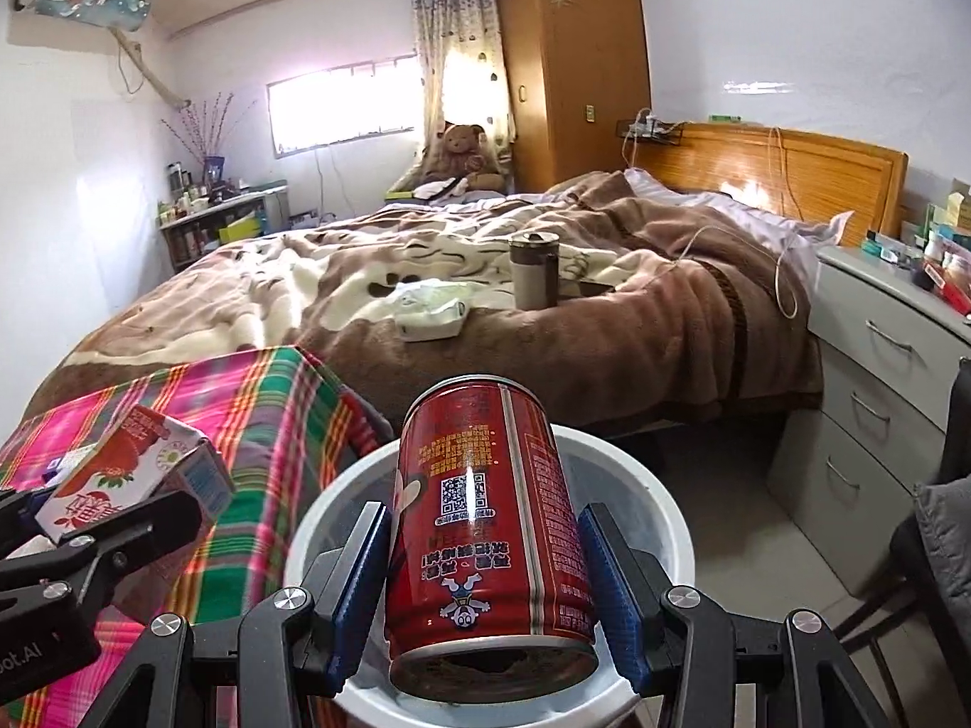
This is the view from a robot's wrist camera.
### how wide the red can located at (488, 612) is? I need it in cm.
4.2cm.

